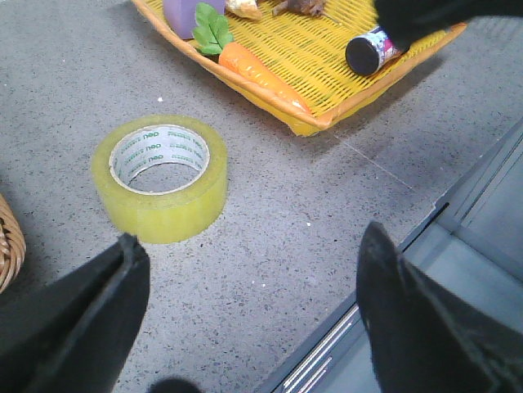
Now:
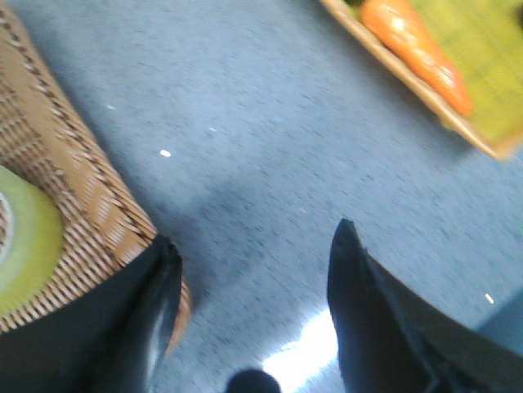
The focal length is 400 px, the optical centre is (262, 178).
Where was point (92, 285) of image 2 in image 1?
out of view
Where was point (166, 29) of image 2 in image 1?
[58, 88]
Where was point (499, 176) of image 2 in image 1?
[351, 170]
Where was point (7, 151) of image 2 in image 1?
out of view
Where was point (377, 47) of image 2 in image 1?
[223, 68]
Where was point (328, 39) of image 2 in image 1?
[200, 88]
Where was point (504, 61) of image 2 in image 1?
[343, 93]
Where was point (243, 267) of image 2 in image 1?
hidden
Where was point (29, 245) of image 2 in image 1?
out of view
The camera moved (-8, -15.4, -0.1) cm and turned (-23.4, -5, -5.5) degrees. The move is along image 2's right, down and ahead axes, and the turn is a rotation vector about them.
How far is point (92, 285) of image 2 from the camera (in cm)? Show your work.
Same point in image 1: out of view, so can't triangulate
Depth by eye ~ 30.8 cm
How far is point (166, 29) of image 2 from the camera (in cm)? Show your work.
Same point in image 1: (58, 88)
Lens distortion: small
Without the rotation = (58, 88) rotated by (23.4, 5, 5.5) degrees = (82, -127)
Disparity in y = -127 - 29 = -156 px
Pixels from centre = -127 - 178 = -305 px
Depth = (focal length * move down - pixels from centre * move ahead) / disparity = (400 * (-15.4) - (-305) * (-0.1)) / (-156) = (-6160 - 30.5) / (-156) = -6190.5 / (-156) = 39.7 cm
